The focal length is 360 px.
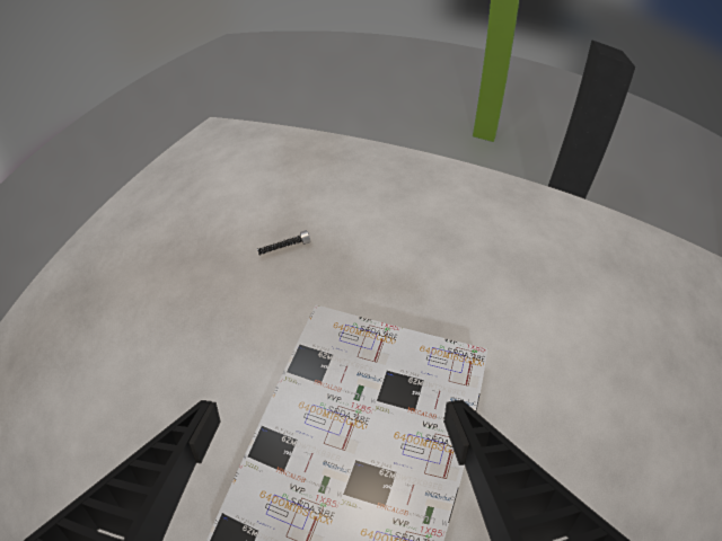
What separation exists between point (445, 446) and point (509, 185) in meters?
0.296

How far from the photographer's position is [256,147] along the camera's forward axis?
1.458 feet

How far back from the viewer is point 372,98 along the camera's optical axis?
2.584 metres

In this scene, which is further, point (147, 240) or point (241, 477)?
point (147, 240)

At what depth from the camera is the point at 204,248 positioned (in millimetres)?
330

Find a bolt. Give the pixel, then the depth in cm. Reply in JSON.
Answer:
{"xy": [287, 242], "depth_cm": 31.9}

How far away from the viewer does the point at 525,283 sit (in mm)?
290

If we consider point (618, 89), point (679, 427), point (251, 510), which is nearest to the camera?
point (251, 510)

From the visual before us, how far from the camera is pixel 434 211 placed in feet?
1.149

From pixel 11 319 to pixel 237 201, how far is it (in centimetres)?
31.5

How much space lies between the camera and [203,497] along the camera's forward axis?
189 millimetres

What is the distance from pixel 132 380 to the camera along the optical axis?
0.792ft

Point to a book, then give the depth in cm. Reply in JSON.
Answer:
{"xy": [354, 437], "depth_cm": 19.8}

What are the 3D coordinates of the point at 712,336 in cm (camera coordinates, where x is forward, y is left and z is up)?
(23.6, -35.2, -6.6)

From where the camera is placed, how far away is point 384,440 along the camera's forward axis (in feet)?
0.644

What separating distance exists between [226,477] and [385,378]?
12.6 cm

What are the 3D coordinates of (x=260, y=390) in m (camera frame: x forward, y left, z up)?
(0.239, 0.071, -0.085)

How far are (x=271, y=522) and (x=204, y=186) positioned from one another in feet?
1.182

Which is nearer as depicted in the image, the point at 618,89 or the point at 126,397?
the point at 126,397
